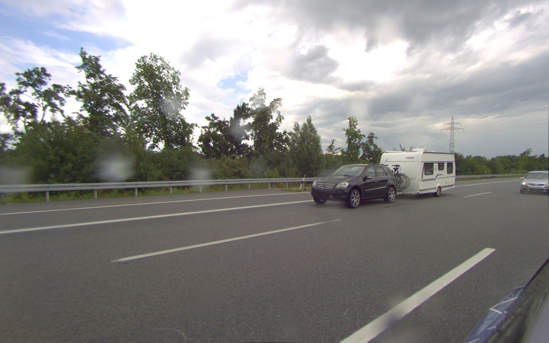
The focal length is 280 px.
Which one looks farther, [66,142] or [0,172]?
[0,172]

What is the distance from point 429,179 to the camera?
15.1 meters

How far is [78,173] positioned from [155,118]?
12.2 meters

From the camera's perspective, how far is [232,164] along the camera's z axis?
23.3 m

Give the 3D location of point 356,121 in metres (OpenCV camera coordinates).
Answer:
(14.30, -7.47, 47.07)

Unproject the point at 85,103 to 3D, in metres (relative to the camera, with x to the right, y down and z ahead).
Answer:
(-14.85, -5.03, 22.74)

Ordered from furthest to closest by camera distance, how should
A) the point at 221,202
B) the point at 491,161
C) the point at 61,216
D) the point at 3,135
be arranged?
the point at 491,161, the point at 3,135, the point at 221,202, the point at 61,216

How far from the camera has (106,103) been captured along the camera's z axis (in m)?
23.7

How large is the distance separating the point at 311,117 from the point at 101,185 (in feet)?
64.5

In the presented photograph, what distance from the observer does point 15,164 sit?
15.2 m

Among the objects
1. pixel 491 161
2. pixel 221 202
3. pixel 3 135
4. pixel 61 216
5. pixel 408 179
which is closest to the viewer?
pixel 61 216

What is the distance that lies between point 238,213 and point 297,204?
3.41 meters

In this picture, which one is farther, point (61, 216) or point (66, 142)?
point (66, 142)

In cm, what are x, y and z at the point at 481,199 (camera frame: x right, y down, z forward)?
(1042, 148, 1403)

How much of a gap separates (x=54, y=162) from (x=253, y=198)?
11515 mm

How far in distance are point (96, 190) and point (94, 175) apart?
3.19 feet

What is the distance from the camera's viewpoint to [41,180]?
49.0ft

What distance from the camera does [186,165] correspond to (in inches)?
862

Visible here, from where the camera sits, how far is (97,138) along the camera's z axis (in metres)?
20.3

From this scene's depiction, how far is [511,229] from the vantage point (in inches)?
277

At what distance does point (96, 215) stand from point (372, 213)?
8853mm

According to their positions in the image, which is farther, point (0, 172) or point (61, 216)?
point (0, 172)

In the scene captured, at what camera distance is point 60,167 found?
1572 cm
